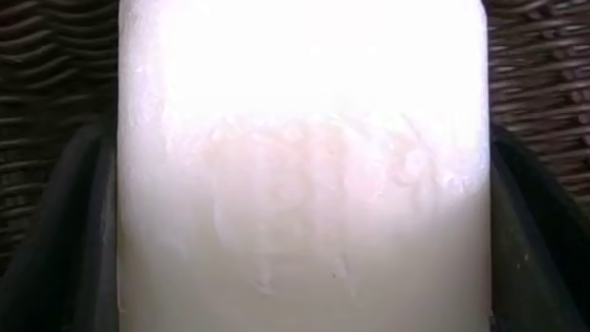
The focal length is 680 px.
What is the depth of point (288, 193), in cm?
11.0
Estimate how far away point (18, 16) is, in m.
0.149
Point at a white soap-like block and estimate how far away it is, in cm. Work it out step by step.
Pixel: (306, 111)
Edge pixels: (119, 208), (488, 205)
Size in the image = √((488 − 119)² + (208 − 205)²) = 369 px
True size ≈ 6.1 cm
Distance from the camera = focal length × true size / size in the image = 680 × 6.1 / 369 = 11.2 cm
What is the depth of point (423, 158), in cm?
11.1
